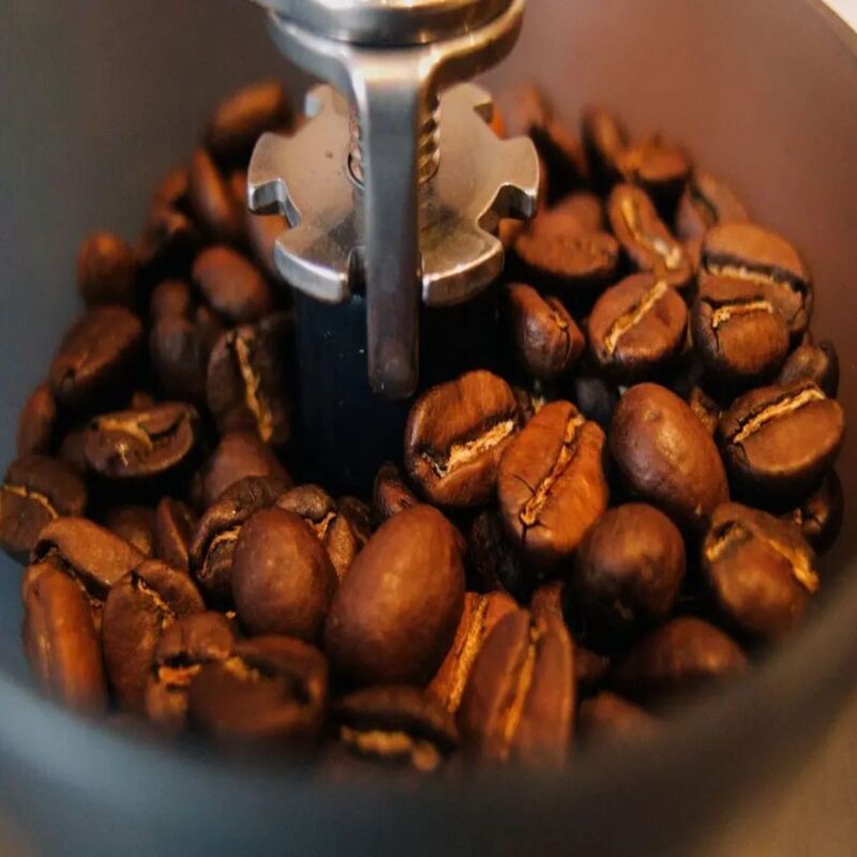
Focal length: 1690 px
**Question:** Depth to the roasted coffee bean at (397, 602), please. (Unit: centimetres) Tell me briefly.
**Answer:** The camera is separated from the roasted coffee bean at (397, 602) by 10.2 cm.

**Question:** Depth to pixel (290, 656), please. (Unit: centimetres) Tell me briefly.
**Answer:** The camera is separated from pixel (290, 656) by 10.0 cm.

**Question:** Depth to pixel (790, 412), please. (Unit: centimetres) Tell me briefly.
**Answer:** The camera is separated from pixel (790, 412) by 11.6 cm.

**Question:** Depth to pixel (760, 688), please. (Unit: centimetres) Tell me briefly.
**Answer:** The camera is separated from pixel (760, 688) by 8.7 cm.

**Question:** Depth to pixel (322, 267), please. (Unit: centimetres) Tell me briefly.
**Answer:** The camera is separated from pixel (322, 267) by 11.6 cm.

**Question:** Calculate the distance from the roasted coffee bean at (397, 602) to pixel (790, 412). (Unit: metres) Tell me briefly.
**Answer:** Taking depth into account, the roasted coffee bean at (397, 602) and pixel (790, 412) are 0.032 m apart.

